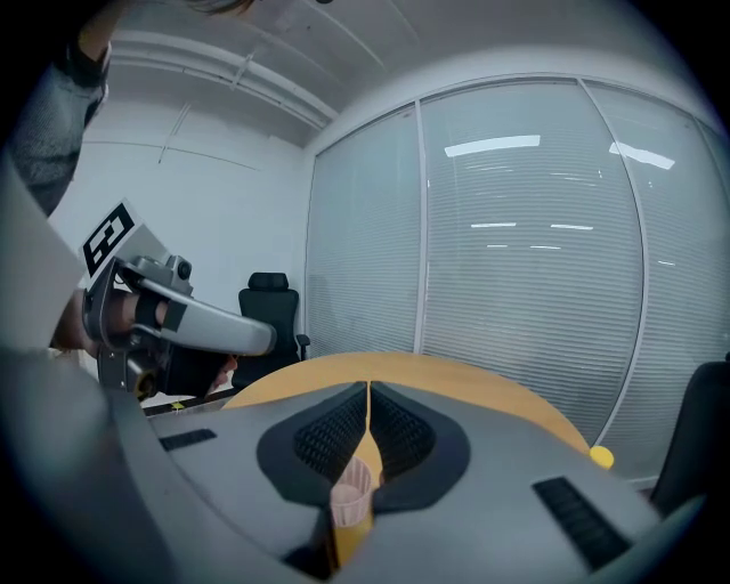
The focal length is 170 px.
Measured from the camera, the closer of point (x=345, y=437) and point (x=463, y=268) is point (x=345, y=437).
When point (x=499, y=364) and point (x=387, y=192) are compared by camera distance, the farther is point (x=387, y=192).
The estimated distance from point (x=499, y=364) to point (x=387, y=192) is 110.9 cm.
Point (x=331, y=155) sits 127.3 cm from the camera.
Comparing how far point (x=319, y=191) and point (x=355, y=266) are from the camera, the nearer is point (x=355, y=266).
